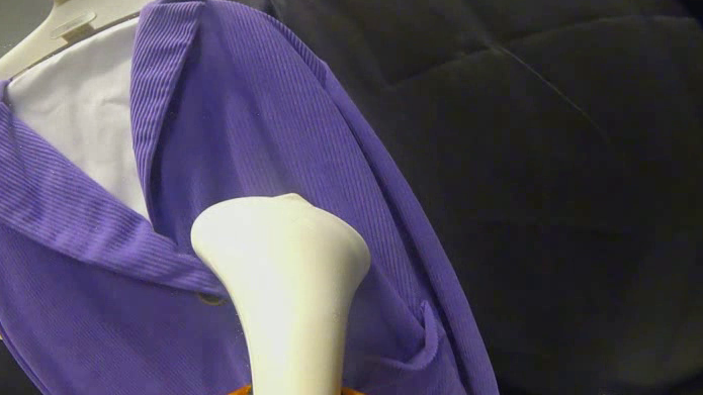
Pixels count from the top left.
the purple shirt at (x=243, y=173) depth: 18.7 centimeters.
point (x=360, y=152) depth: 20.9 centimeters.
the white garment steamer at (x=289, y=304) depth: 11.0 centimeters.
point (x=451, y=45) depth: 55.1 centimeters.
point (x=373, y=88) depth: 79.0 centimeters.
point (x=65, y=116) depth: 16.7 centimeters.
